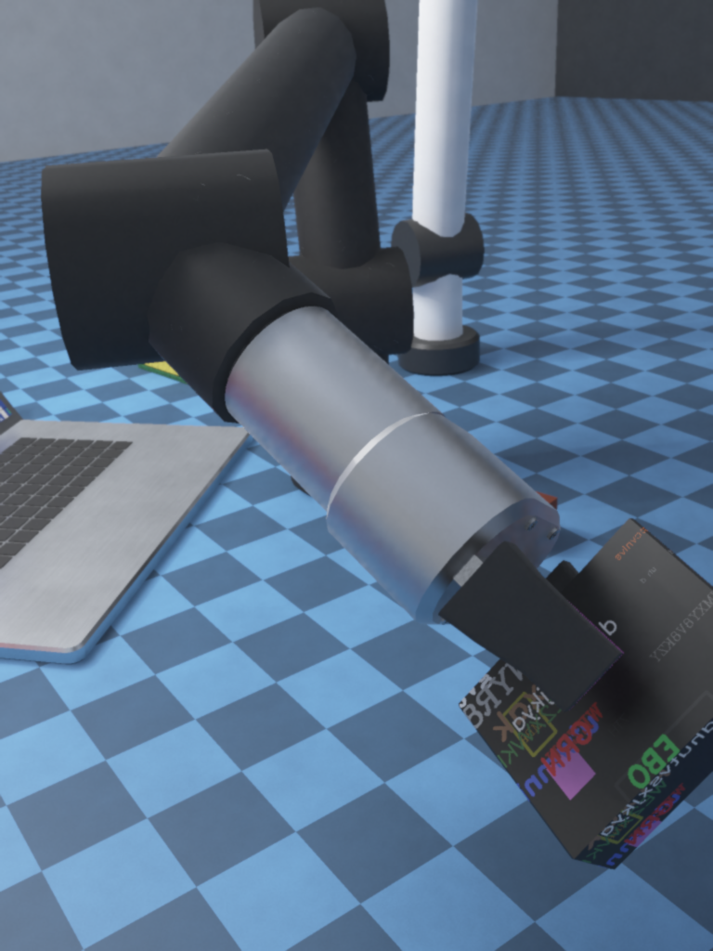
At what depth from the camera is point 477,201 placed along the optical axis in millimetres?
1986

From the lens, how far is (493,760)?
0.497 metres

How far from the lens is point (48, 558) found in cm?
68.8

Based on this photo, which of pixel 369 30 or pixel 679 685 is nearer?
pixel 679 685

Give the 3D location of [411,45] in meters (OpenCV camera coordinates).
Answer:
(0.217, -1.693, 3.821)

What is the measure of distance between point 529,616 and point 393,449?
6.8 cm

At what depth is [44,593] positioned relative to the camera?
64.5 cm

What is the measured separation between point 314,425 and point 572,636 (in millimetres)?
114

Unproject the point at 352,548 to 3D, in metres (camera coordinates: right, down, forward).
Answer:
(-0.001, 0.024, 0.318)

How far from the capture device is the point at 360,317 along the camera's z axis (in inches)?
28.23

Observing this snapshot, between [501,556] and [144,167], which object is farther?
[144,167]

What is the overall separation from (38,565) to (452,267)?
0.527m

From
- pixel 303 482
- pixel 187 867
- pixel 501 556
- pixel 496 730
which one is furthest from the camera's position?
pixel 187 867

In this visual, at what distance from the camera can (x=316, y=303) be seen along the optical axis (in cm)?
37.0

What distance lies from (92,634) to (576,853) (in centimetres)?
39.0

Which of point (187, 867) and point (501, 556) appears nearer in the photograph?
point (501, 556)

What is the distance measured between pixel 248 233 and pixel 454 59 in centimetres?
61.5

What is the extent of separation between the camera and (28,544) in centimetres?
70.9

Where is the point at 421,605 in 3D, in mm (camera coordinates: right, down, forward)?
(20, 40, 303)

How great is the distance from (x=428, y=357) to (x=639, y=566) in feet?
2.388

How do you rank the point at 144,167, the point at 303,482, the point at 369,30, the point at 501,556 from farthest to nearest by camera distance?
1. the point at 369,30
2. the point at 144,167
3. the point at 303,482
4. the point at 501,556

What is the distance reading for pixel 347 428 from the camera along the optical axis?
0.332m

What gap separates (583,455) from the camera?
0.830 meters
